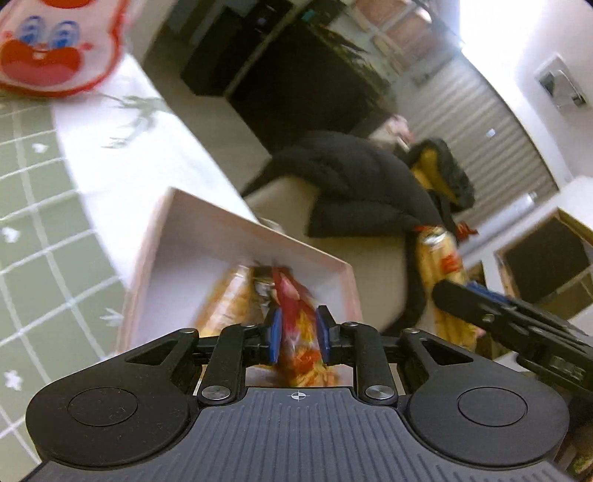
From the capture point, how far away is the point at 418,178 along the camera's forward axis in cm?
188.1

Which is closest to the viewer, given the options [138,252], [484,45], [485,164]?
[138,252]

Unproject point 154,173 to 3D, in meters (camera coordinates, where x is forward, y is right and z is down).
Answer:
(0.260, -0.152, -0.077)

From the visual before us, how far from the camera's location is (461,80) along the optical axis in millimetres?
3200

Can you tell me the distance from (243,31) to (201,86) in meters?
0.540

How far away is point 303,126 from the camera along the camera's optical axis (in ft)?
6.009

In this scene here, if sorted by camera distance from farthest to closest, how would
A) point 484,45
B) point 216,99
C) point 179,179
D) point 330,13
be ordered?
point 484,45
point 216,99
point 330,13
point 179,179

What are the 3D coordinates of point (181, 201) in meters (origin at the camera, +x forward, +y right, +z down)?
(0.193, -0.087, -0.033)

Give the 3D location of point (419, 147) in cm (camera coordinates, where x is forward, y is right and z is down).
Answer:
(181.4, 89.8, -72.5)

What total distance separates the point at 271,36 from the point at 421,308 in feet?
6.861

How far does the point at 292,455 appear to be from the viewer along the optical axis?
4.1 cm

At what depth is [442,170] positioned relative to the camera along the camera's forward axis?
1.763 meters

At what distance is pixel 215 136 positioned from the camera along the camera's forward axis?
1.714 m

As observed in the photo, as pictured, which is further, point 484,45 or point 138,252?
point 484,45

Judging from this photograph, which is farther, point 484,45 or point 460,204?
point 484,45

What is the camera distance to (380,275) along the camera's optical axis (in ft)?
1.897

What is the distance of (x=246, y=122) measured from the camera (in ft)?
6.739

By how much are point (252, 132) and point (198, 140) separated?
0.580 meters

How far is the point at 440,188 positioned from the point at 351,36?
1358mm

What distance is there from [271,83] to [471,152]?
3448 millimetres

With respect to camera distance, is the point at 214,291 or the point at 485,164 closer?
the point at 214,291

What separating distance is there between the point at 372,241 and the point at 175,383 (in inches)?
21.71

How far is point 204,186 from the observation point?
0.296m
